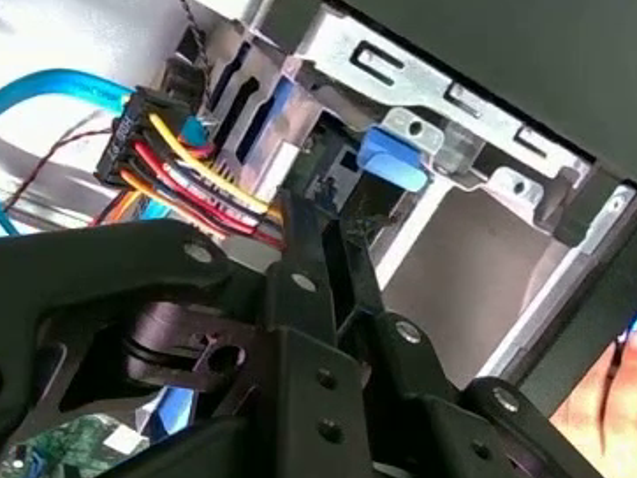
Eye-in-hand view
please estimate depth for the spot at pixel <240, 306>
A rough figure will do.
Answer: ~12 centimeters
The spot at pixel <388, 369> to the spot at pixel <361, 195>, how far? A rough figure will do.
Answer: ~7 centimeters
Calculate the distance from the spot at pixel <352, 58> to the spot at pixel <312, 311>. A rough figure will do.
Answer: ~6 centimeters
Quick check: how far is the spot at pixel <115, 72> from the spot at pixel <259, 336>? A rough figure will do.
Answer: ~22 centimeters
For my depth test, please say which of the spot at pixel <352, 58> and the spot at pixel <312, 311> is the farther object.
Answer: the spot at pixel <352, 58>
How far is the spot at pixel <115, 72> from me, looking through this camera? A rough figure will do.
Answer: ~30 centimeters
